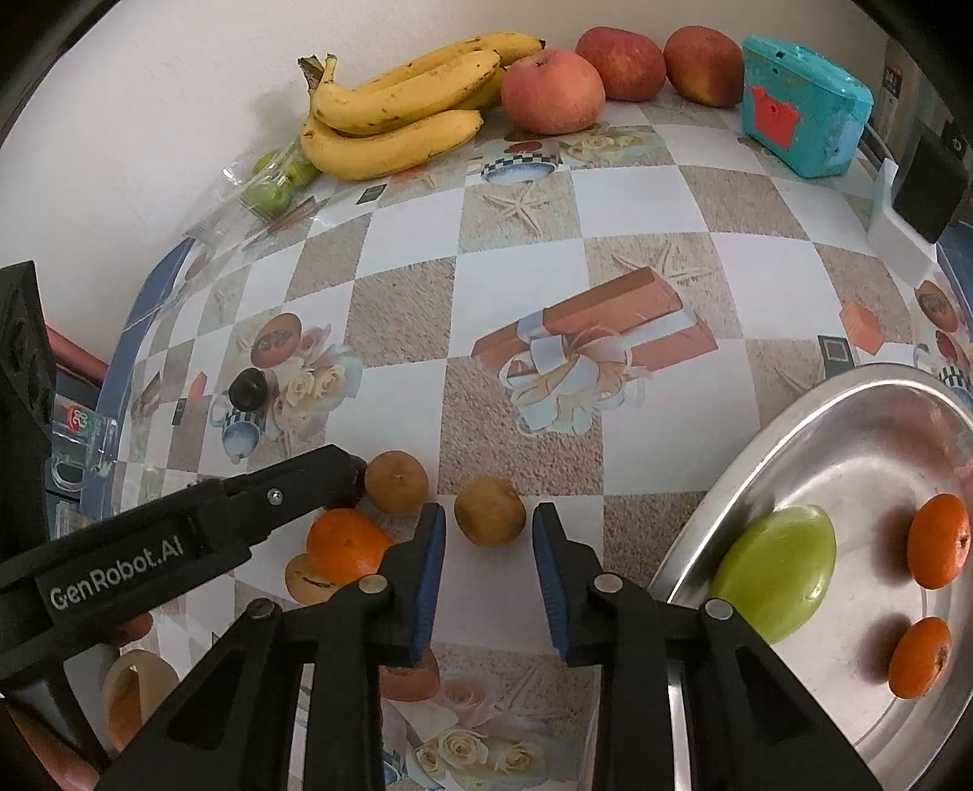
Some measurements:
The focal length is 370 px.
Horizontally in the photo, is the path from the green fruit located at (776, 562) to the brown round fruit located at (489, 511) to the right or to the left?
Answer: Left.
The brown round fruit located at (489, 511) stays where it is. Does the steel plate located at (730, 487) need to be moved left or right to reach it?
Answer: Left.
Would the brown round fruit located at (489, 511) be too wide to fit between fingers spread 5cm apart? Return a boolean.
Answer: False
